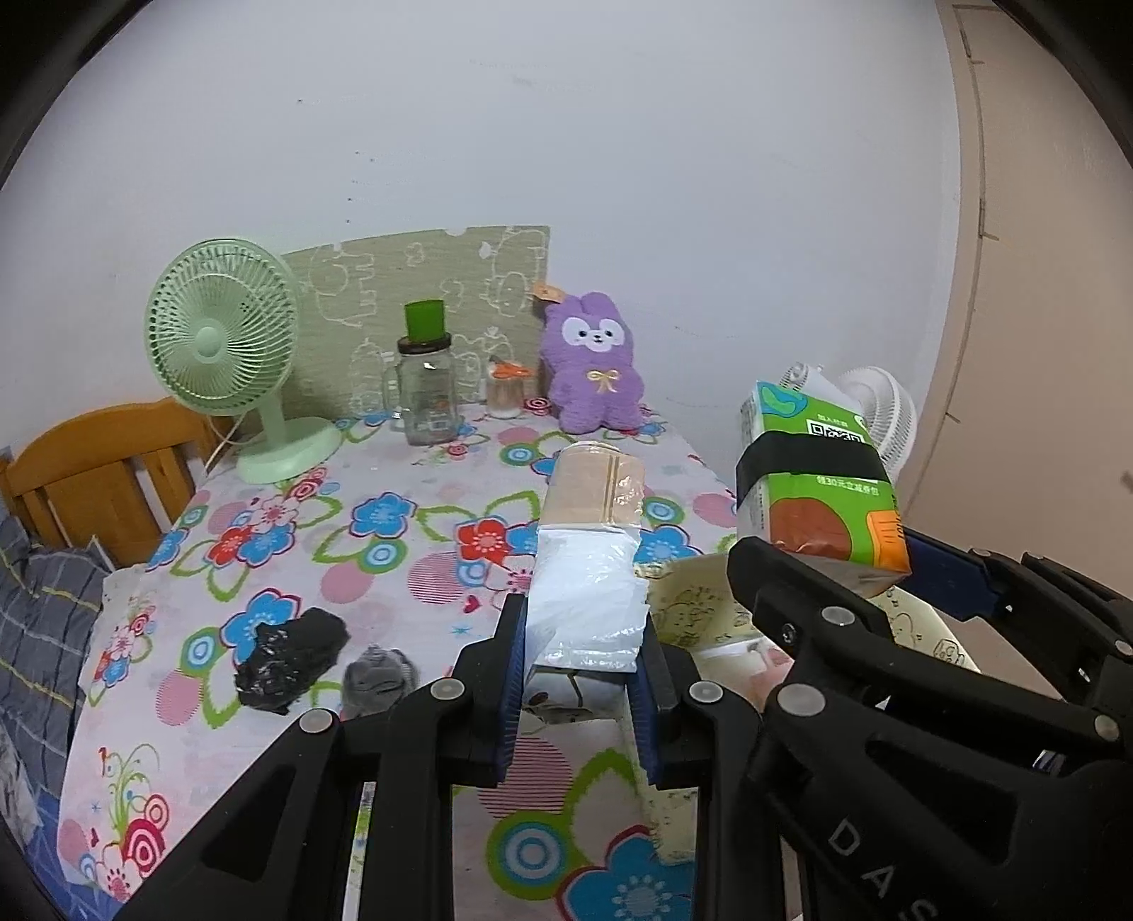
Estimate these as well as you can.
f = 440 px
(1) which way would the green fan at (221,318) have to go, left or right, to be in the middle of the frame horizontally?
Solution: right
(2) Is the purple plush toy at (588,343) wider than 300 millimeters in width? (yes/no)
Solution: no
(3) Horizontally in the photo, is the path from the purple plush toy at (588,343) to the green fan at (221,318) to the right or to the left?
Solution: left
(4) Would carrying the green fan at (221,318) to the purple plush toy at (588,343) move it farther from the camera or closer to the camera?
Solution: farther
